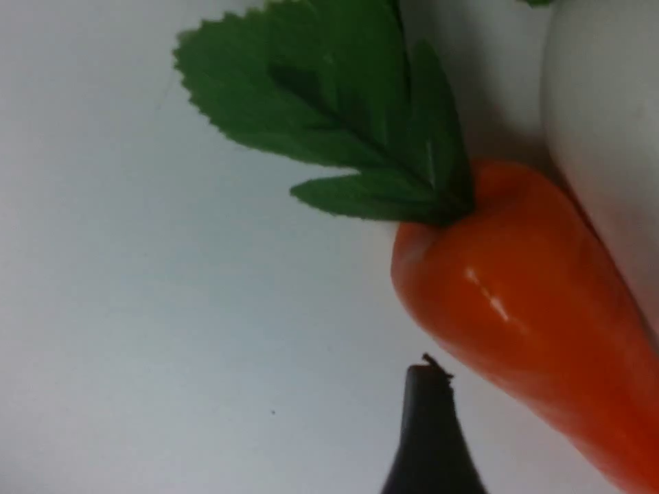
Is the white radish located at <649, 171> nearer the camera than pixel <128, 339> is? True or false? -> true
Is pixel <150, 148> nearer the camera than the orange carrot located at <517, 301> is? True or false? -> false
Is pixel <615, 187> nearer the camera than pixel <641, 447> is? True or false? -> true
